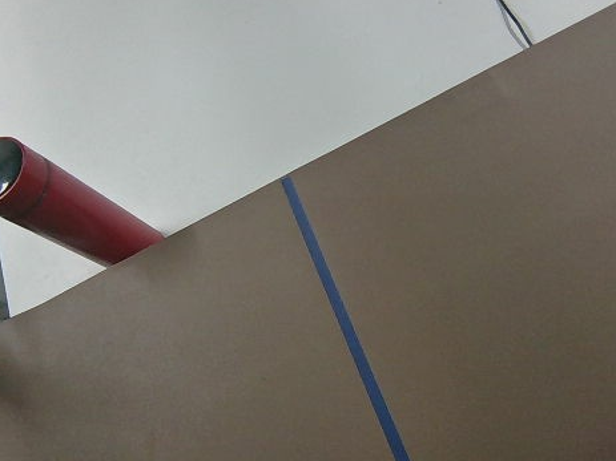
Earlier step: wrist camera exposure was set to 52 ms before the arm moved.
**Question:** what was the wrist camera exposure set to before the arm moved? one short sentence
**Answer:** The wrist camera exposure was set to 52 ms.

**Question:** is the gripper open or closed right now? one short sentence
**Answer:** I can't tell, because no gripper fingers are clearly visible in this photo.

**Question:** Tell me the distance from the camera to the surface at (527, 23). Measure in centimetres. Just the number.
**Answer:** 67.5

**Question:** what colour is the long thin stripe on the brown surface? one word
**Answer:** Blue

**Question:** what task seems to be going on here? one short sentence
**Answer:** The task isn't clear from this photo, as nothing is visibly being handled.

